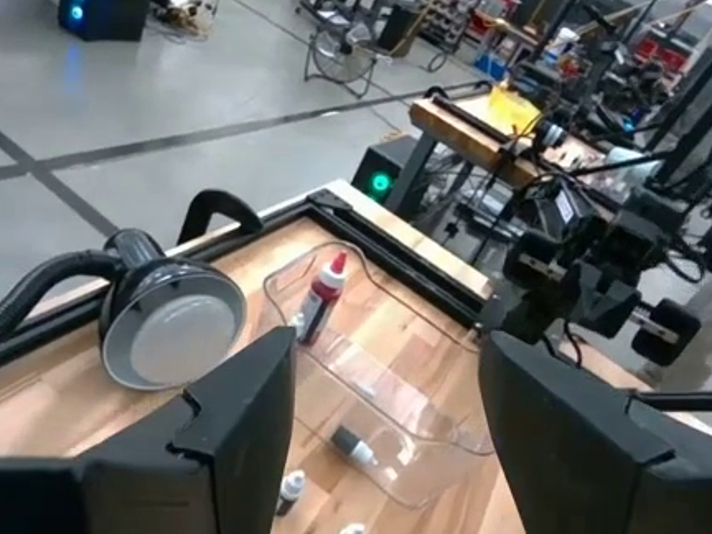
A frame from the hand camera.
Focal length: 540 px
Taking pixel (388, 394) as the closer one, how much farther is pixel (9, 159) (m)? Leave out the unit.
1.44
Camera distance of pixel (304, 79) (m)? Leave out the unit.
4.40
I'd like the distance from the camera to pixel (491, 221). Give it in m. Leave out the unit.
2.90
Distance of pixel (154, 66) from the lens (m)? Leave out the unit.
3.36
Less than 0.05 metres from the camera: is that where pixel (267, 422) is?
no
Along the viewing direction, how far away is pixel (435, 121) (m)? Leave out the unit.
1.85
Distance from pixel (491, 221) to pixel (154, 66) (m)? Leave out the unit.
2.31
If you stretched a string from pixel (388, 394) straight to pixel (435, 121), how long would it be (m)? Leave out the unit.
1.42
